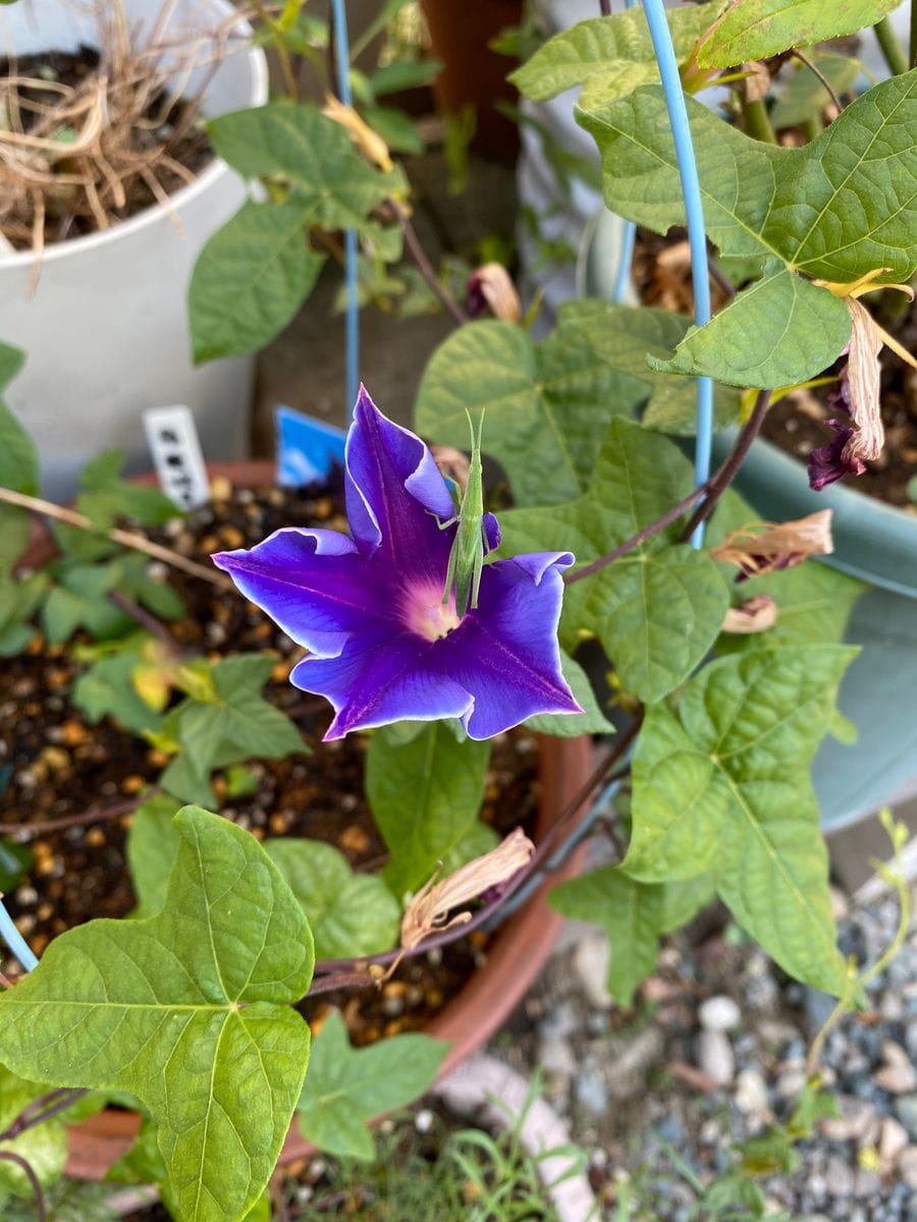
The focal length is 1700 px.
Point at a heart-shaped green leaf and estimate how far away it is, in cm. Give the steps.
Location: (746, 796)
Endpoints: (729, 658), (788, 970)
Apparent span = sqrt((788 - 729)**2 + (970 - 658)**2) = 318 px
Physical span ~ 8.6 cm
Depth = focal length * physical span / apparent span = 1700 * 8.6 / 318 = 46.0 cm
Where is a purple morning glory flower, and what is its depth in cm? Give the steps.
Location: (403, 600)
Endpoints: (286, 526), (580, 710)
Apparent span = sqrt((580 - 286)**2 + (710 - 526)**2) = 347 px
Physical span ~ 7.6 cm
Depth = focal length * physical span / apparent span = 1700 * 7.6 / 347 = 37.2 cm
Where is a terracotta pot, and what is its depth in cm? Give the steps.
Location: (479, 989)
Endpoints: (103, 1174), (562, 739)
Apparent span = sqrt((562 - 103)**2 + (1174 - 739)**2) = 632 px
Physical span ~ 21.3 cm
Depth = focal length * physical span / apparent span = 1700 * 21.3 / 632 = 57.3 cm
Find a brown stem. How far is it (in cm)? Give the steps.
Location: (513, 884)
Endpoints: (310, 994), (642, 720)
Apparent span = sqrt((642 - 310)**2 + (994 - 720)**2) = 430 px
Physical span ~ 11.3 cm
Depth = focal length * physical span / apparent span = 1700 * 11.3 / 430 = 44.7 cm
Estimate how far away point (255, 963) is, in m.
0.376
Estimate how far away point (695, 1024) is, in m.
0.707
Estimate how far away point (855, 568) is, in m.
0.519
